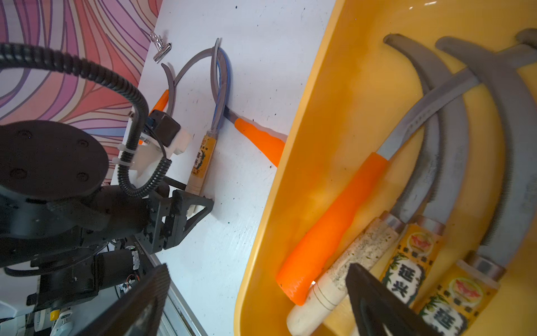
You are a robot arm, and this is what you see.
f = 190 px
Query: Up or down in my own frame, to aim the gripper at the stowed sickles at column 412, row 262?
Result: down
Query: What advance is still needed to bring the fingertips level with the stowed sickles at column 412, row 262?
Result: 2.9 cm
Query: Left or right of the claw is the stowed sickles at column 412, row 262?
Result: right
